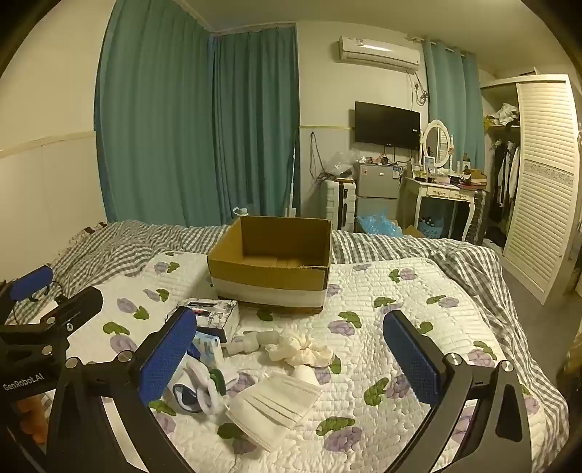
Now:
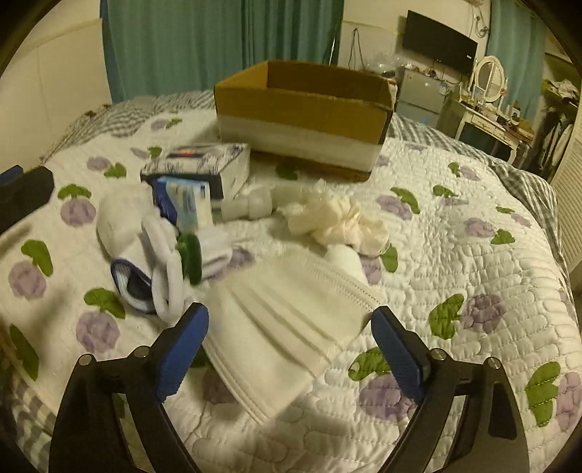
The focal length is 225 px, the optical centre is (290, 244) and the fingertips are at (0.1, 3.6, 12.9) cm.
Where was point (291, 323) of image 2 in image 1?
[276, 409]
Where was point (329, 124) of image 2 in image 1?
[288, 284]
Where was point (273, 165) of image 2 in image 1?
[254, 310]
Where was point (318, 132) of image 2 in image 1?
[282, 289]
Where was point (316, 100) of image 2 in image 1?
[277, 270]
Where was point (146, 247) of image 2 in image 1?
[191, 376]
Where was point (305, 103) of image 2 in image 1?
[270, 272]
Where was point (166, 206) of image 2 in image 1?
[192, 349]
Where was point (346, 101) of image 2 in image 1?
[296, 268]
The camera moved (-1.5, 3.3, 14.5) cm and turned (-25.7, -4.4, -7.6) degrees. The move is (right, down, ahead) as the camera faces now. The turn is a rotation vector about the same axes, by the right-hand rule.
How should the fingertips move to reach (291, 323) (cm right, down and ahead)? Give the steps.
Match in image 1: (276, 409)
Lens distortion: too large to triangulate
Estimated depth ≈ 10.9 cm
Right of the camera ≈ 0.1 cm
Down from the camera ≈ 4.0 cm
Offset = (right, down, depth) - fingertips = (0.1, 4.0, 10.9) - (0.1, 3.6, 12.9) = (0.0, 0.4, -2.0) cm
If I closed now, would that point be between the fingertips? yes
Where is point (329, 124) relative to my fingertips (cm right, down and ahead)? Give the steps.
Match in image 1: (288, 284)
Lens distortion: too large to triangulate
Estimated depth ≈ 22.0 cm
Right of the camera ≈ 4.4 cm
Down from the camera ≈ -13.2 cm
Offset = (right, down, depth) - fingertips = (4.4, -13.2, 22.0) - (0.1, 3.6, 12.9) = (4.3, -16.8, 9.1) cm
If I closed now, would that point be between the fingertips? no
